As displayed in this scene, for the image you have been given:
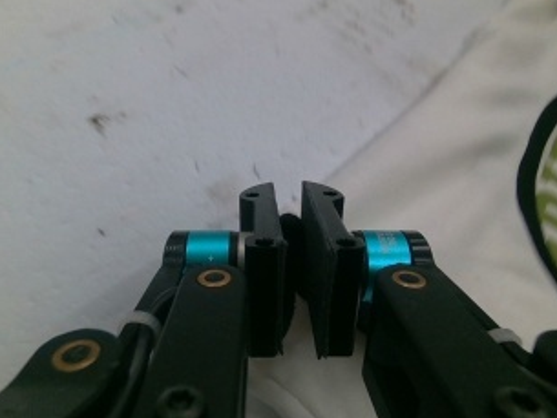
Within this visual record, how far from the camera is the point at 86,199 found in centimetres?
12.0

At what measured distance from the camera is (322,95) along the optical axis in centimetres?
17.0

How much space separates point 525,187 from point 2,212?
19.1cm

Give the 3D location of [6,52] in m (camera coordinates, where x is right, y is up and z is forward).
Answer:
(-0.102, 0.059, 0.142)

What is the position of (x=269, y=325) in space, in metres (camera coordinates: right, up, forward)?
(-0.002, -0.025, 0.084)

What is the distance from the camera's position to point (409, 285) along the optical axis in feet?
0.241

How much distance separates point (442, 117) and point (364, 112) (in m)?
0.038

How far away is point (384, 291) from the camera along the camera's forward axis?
7.3 centimetres

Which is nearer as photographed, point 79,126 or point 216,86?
point 79,126

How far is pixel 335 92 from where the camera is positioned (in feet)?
0.569

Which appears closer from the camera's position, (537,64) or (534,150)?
(534,150)

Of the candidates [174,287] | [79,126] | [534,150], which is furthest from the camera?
[534,150]

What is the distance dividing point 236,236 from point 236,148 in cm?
6.3

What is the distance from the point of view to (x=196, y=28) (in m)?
0.174

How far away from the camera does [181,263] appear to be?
8.5 cm

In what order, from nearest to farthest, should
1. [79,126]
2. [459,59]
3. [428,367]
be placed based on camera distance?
[428,367] < [79,126] < [459,59]

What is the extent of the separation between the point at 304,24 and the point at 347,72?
0.035 metres

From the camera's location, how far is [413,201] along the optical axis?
152mm

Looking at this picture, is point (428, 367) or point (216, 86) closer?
point (428, 367)

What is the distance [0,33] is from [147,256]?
0.364ft

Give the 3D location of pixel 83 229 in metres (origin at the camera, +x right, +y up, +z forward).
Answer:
(-0.058, -0.006, 0.114)

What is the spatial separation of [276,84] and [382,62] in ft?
0.193

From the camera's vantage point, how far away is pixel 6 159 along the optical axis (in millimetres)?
120
